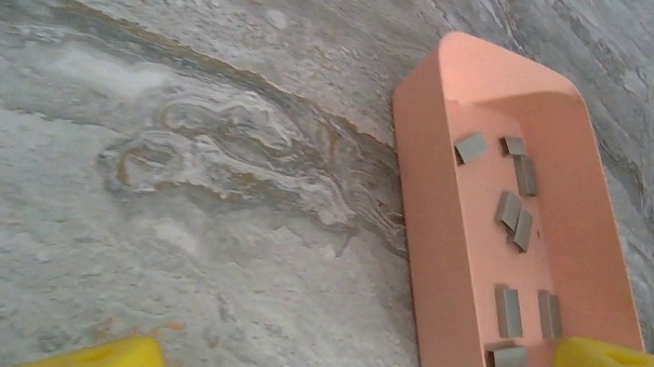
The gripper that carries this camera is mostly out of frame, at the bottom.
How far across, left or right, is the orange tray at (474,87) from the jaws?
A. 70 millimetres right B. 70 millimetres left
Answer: A
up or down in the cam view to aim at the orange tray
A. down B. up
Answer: B
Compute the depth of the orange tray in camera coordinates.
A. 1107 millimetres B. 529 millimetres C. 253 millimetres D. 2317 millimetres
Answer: C
